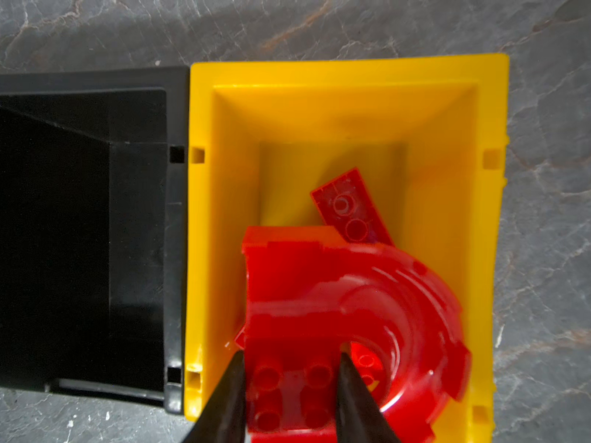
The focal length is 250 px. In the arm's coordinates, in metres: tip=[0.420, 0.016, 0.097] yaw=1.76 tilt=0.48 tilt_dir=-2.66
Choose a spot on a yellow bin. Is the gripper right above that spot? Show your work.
Yellow bin: at (347, 71)
Where the gripper would land: (289, 362)
Gap right in the image ≈ 0.023 m
Gap up in the image ≈ 0.103 m
Image right, in the arm's axes = (cos(yaw), sin(yaw)) = (cos(1.76), sin(1.76)) = (-0.188, 0.982)
Image up, in the arm's axes = (-sin(yaw), cos(yaw)) = (-0.982, -0.188)
Move = gap right * image right + gap up * image up = 0.023 * (-0.188, 0.982) + 0.103 * (-0.982, -0.188) = (-0.105, 0.003) m
Target = tip + move = (0.420, 0.016) + (-0.105, 0.003) = (0.315, 0.019) m
Distance to move = sqrt((-0.105)^2 + 0.003^2) = 0.105 m
Lined up (within 0.02 m)? 0.105 >= 0.02, so no
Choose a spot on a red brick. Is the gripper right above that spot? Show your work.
Red brick: at (351, 207)
Where the gripper would land: (289, 362)
Gap right in the image ≈ 0.029 m
Gap up in the image ≈ 0.058 m
Image right, in the arm's axes = (cos(yaw), sin(yaw)) = (cos(1.76), sin(1.76)) = (-0.188, 0.982)
Image up, in the arm's axes = (-sin(yaw), cos(yaw)) = (-0.982, -0.188)
Move = gap right * image right + gap up * image up = 0.029 * (-0.188, 0.982) + 0.058 * (-0.982, -0.188) = (-0.062, 0.018) m
Target = tip + move = (0.420, 0.016) + (-0.062, 0.018) = (0.358, 0.034) m
Distance to move = sqrt((-0.062)^2 + 0.018^2) = 0.065 m
Lined up (within 0.02 m)? 0.065 >= 0.02, so no
